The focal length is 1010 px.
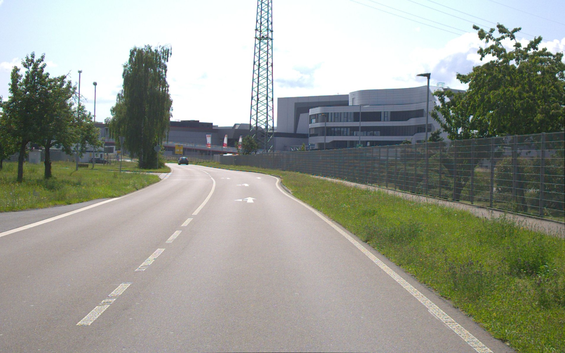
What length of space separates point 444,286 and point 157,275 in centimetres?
374

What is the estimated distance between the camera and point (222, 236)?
63.6 ft

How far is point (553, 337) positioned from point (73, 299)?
517 centimetres

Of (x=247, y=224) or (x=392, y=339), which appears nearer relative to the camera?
(x=392, y=339)

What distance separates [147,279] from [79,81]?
34.0 metres

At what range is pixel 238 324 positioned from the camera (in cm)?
939

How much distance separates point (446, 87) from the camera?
124ft

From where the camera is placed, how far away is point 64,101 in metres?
46.4

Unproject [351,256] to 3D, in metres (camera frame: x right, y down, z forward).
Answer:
(1.11, 1.29, 15.74)

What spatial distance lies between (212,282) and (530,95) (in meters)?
21.7

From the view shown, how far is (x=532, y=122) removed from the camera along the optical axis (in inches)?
1263

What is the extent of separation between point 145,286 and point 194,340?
3677 mm

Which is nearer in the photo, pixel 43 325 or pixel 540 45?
pixel 43 325

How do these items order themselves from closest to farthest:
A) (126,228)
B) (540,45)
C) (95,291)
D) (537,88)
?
1. (95,291)
2. (126,228)
3. (537,88)
4. (540,45)

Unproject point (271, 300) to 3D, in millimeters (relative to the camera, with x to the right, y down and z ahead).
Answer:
(-100, 1361, 10856)

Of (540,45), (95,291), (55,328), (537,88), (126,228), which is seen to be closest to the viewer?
(55,328)

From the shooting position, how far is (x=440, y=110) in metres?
37.7

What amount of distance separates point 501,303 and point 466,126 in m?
28.0

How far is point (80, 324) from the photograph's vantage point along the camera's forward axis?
914 cm

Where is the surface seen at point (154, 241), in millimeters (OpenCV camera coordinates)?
(-2301, 1237, 18377)

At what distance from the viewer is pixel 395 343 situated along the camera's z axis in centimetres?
837

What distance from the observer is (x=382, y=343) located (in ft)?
27.7
